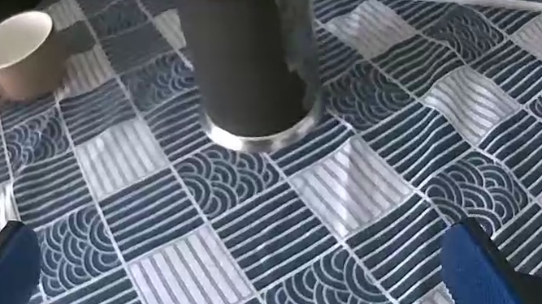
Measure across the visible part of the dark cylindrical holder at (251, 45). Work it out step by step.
True span ≈ 9.9 cm
Opposite edges: (189, 54), (311, 25)
Apparent span = √((311 - 189)² + (54 - 25)²) = 125 px
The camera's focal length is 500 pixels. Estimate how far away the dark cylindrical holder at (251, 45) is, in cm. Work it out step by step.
Distance from the camera = focal length · true span / apparent span = 500 · 9.9 / 125 = 39.6 cm
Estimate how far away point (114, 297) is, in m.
0.352
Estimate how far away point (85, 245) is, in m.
0.391
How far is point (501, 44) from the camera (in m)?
0.476
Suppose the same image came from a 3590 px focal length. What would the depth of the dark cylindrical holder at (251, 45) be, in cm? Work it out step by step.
Distance from the camera = focal length · true span / apparent span = 3590 · 9.9 / 125 = 284.3 cm
